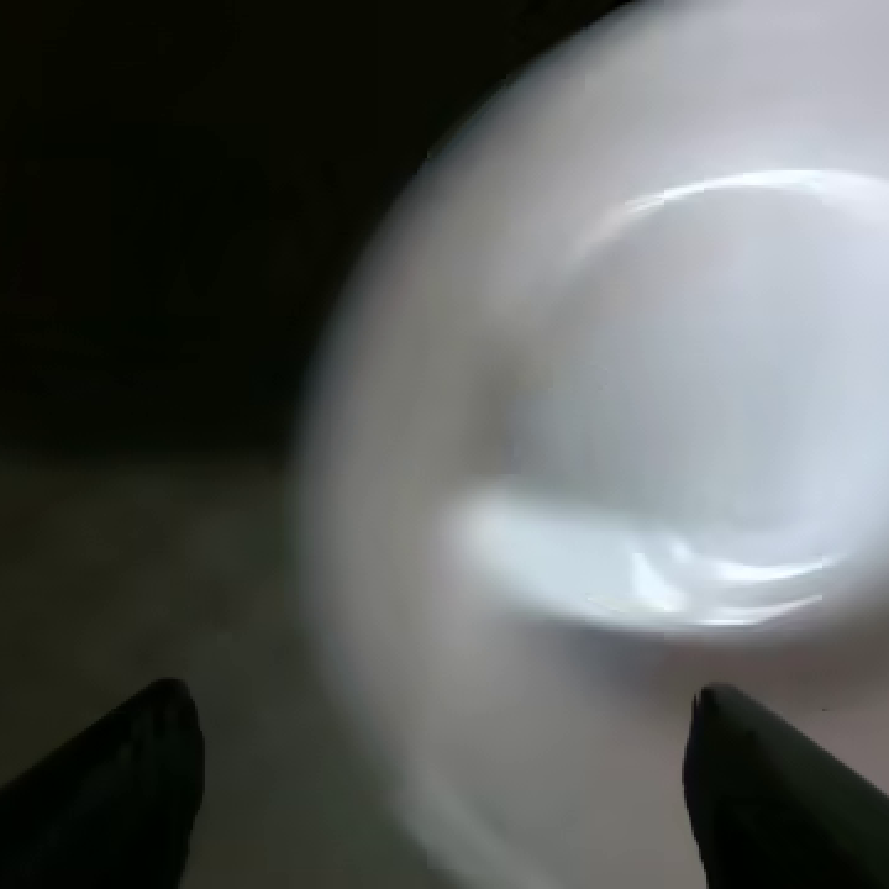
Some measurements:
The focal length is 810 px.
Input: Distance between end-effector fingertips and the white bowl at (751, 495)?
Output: Approx. 7.5 cm.
